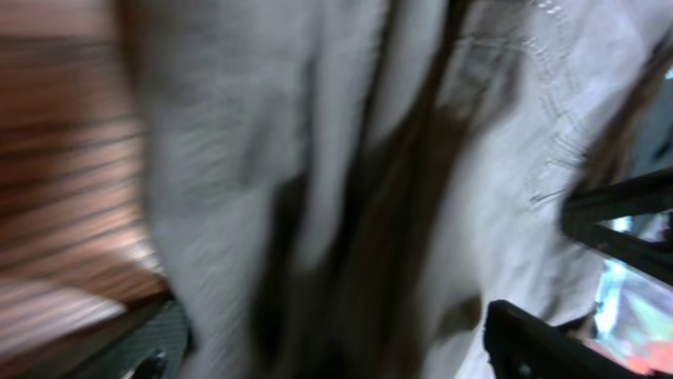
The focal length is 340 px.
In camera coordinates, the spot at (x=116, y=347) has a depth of 66 mm.
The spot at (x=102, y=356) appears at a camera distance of 62 mm.
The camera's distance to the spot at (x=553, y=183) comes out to 190 mm.
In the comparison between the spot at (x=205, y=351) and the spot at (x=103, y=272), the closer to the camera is the spot at (x=103, y=272).
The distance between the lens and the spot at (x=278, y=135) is 93 mm.
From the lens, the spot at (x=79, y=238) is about 75 mm away.
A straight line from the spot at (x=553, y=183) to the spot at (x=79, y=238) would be 213 mm long.
